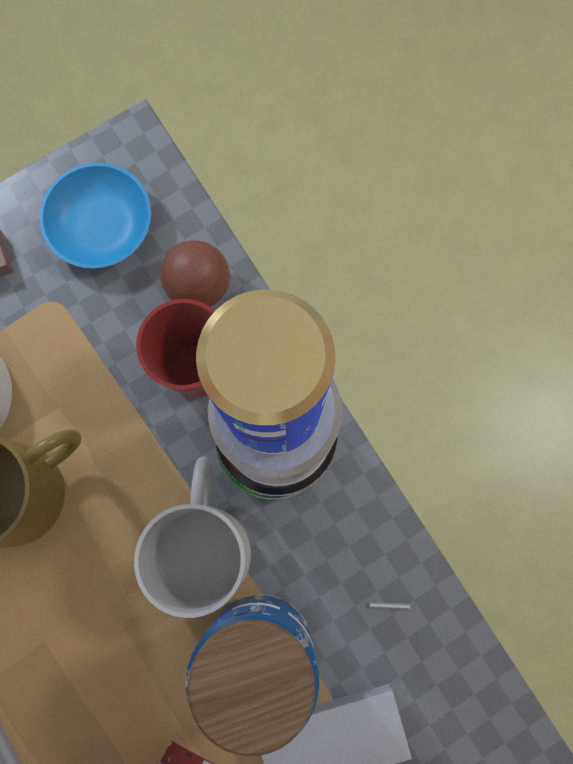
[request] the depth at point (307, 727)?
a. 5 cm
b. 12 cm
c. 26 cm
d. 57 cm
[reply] d
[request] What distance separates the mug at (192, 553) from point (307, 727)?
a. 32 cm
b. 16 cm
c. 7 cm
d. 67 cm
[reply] b
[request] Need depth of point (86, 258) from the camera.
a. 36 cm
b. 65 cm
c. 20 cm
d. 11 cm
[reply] b
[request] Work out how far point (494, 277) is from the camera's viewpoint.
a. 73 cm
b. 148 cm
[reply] b
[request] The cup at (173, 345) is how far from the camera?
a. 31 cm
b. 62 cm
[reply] b
